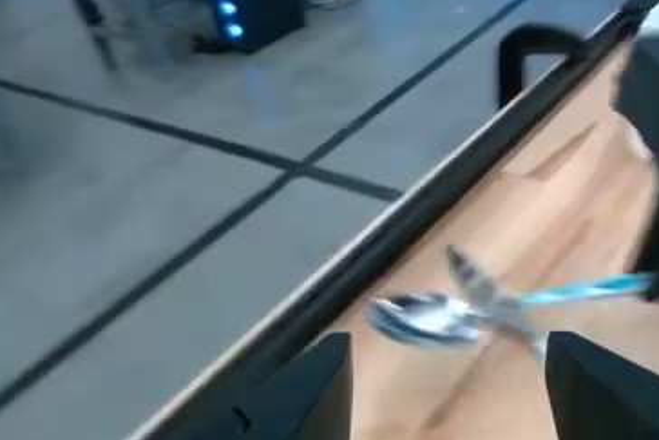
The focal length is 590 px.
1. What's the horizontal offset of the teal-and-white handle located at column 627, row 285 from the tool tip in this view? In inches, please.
My estimate is 4.5 inches to the right.
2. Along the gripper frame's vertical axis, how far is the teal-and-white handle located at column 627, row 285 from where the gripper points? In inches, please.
Move 2.7 inches down.
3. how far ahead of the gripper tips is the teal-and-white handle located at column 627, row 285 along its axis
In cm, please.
The teal-and-white handle located at column 627, row 285: 20.0 centimetres.
